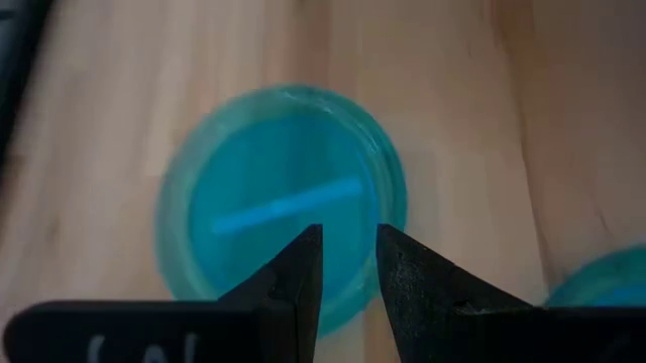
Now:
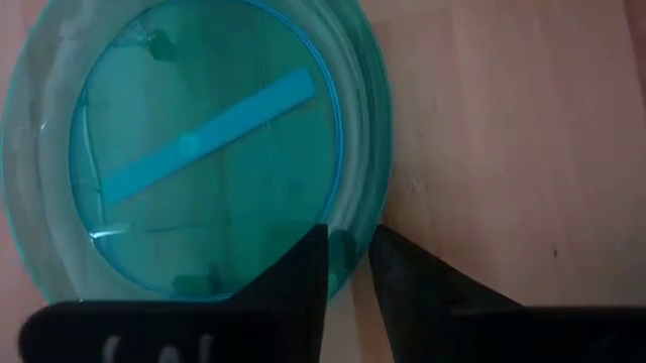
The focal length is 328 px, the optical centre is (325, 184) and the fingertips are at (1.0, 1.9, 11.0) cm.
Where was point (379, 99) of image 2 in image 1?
[399, 197]
